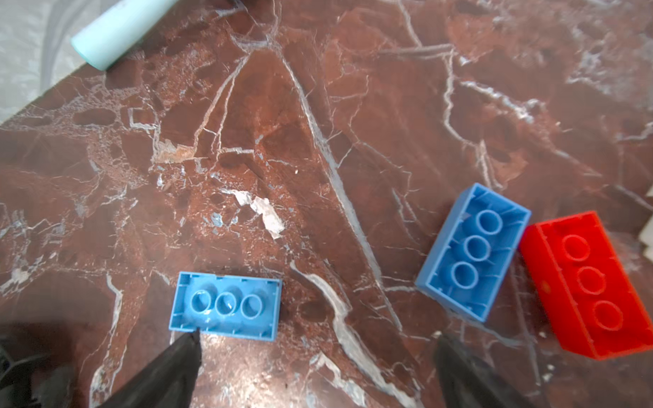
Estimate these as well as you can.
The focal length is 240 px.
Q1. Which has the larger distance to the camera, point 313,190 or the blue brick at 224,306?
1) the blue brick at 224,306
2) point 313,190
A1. 2

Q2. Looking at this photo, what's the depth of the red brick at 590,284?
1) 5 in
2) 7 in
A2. 1

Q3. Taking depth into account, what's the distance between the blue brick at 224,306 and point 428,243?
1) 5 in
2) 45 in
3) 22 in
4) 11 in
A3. 1

